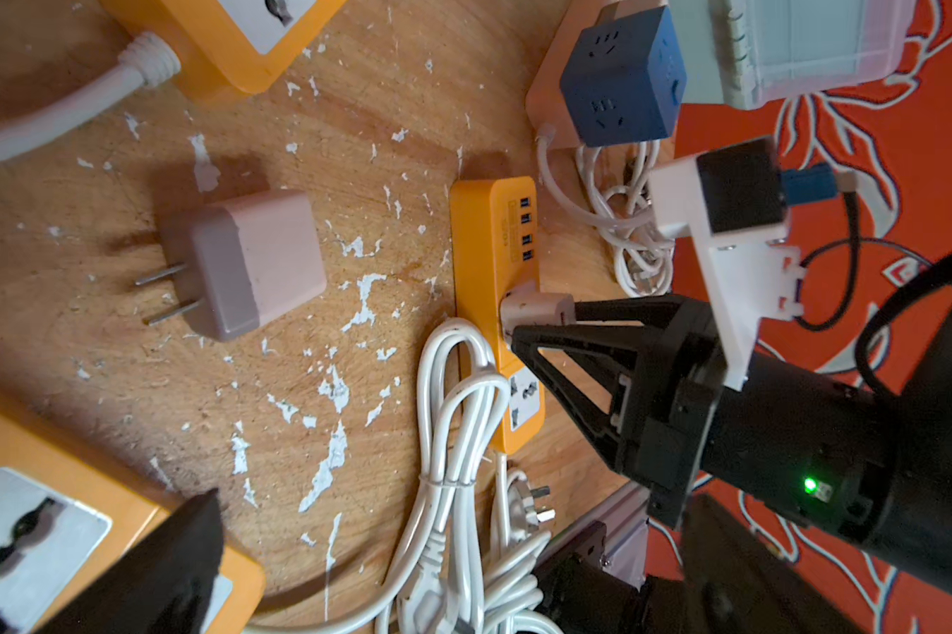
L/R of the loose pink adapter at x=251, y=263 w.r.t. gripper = left
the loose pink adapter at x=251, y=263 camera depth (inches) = 6.3
